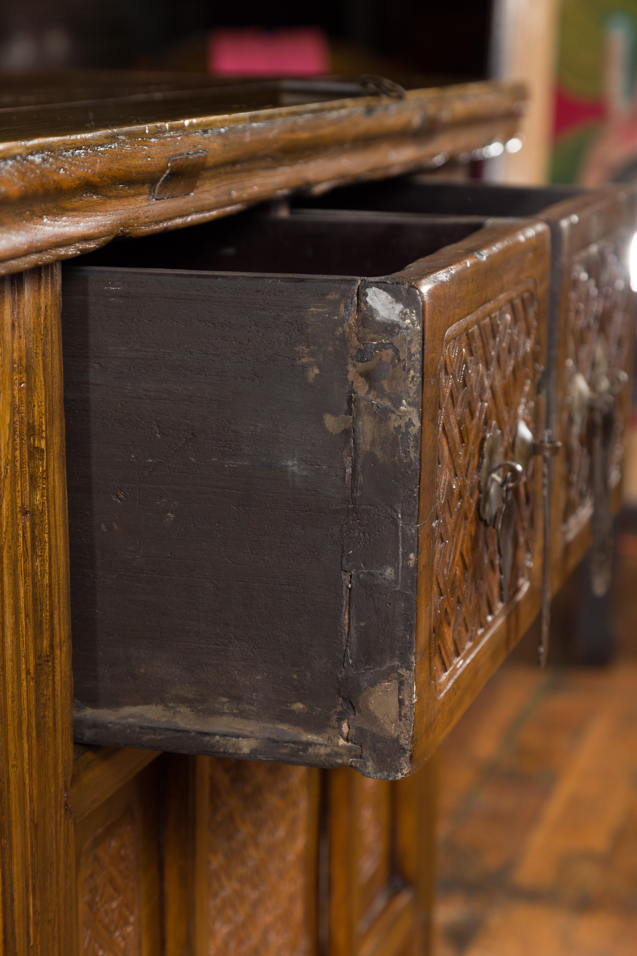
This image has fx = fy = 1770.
Query: The brass ring pull handle seen at (507, 506): more than 62 in from the lens or not?
A) No
B) Yes
Result: A)
Query: Estimate depth: the open drawer seen at (303, 480).
A) 69.9 in
B) 41.6 in
C) 24.8 in
D) 117.5 in
Result: C)
Query: quick q: point (361, 244) farther from cam than point (373, 307)?
A) No
B) Yes
Result: B)
Query: Tell me how far into the scene point (254, 472) sits, measured from the camera.
A) 24.9 in
B) 47.3 in
C) 89.7 in
D) 170.3 in
Result: A)
Query: Could you tell me how far apart the brass ring pull handle seen at (507, 506) and the open drawer seen at (303, 480) really are?
A) 2.4 in
B) 4.9 in
Result: B)
Query: depth from camera for point (192, 627)
A) 13.0 in
B) 3.4 in
C) 6.6 in
D) 25.7 in
Result: D)
